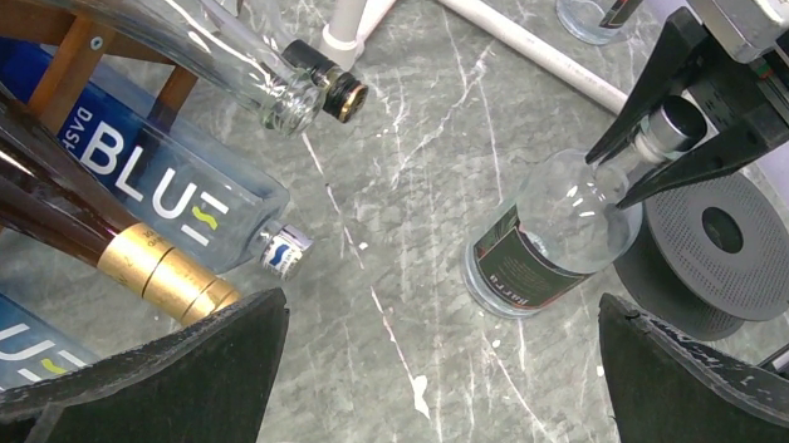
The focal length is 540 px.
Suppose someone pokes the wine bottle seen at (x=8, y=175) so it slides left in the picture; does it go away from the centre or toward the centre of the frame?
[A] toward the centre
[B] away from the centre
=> B
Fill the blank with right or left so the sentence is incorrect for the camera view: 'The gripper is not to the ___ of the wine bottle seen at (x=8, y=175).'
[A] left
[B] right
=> B
